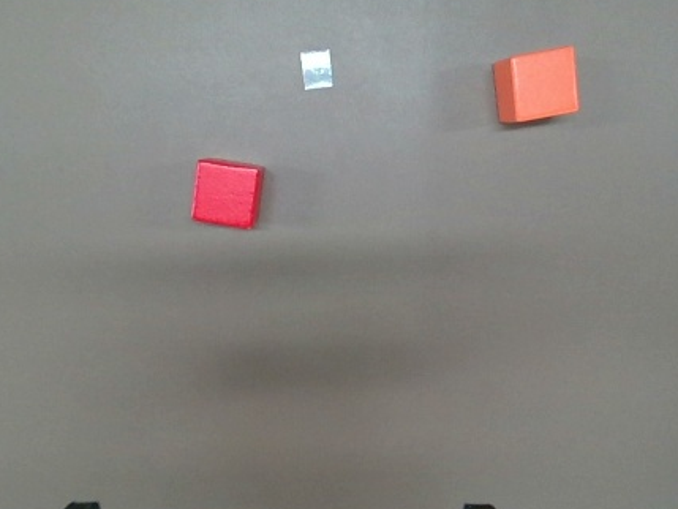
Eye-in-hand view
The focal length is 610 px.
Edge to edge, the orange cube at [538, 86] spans 0.063 m.
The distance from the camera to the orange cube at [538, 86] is 0.464 m.
